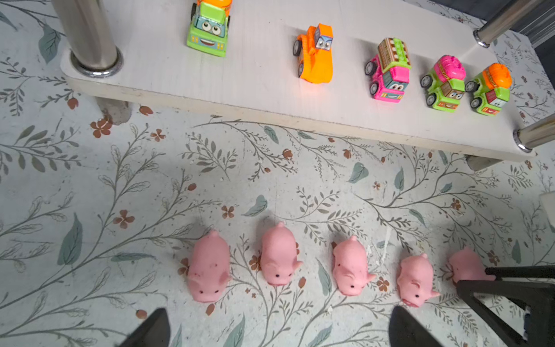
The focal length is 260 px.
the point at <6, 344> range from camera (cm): 16.7
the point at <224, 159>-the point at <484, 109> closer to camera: point at <224, 159>
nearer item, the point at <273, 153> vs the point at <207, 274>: point at <207, 274>
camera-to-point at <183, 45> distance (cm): 20.9
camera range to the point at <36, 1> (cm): 24.9
